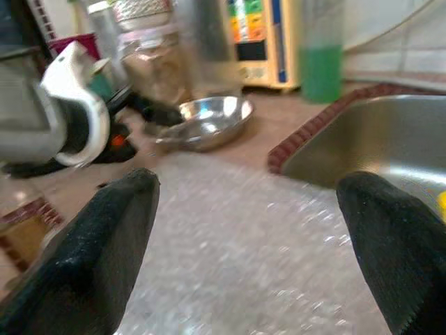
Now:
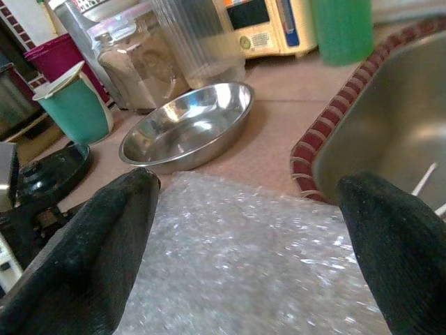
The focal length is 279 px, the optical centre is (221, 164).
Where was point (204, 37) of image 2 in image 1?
[214, 61]
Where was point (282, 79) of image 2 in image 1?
[269, 106]
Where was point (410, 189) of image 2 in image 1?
hidden
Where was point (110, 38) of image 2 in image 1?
[137, 45]
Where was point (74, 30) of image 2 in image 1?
[104, 32]
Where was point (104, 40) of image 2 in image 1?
[131, 46]
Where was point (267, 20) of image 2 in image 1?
[265, 59]
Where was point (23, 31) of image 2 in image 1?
[49, 22]
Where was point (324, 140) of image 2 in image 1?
[294, 150]
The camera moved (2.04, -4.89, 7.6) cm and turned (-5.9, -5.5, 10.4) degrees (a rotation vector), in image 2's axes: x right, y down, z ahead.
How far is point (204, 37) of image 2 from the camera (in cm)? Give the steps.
In image 1: (214, 61)
Lens distortion: small
Corrected for the turn = (214, 61) rotated by (5.9, 5.5, -10.4) degrees = (219, 28)
Disparity in x = 219 − 204 = 15 px
Pixels from centre = 219 − 221 = -2 px
Depth = (focal length × move right − pixels from centre × move ahead) ÷ disparity = (279 × 2.04 − (-2) × 7.6) ÷ 15 = (569.16 − (-15.2)) ÷ 15 = 584.36 ÷ 15 = 39.0 cm
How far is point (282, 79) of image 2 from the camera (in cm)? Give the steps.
In image 1: (269, 106)
Lens distortion: small
Corrected for the turn = (269, 106) rotated by (5.9, 5.5, -10.4) degrees = (284, 63)
Disparity in y = 63 − 79 = -16 px
Pixels from centre = 63 − 164 = -101 px
Depth = (focal length × move down − pixels from centre × move ahead) ÷ disparity = (279 × (-4.89) − (-101) × 7.6) ÷ (-16) = (-1364.31 − (-767.6)) ÷ (-16) = -596.71 ÷ (-16) = 37.3 cm
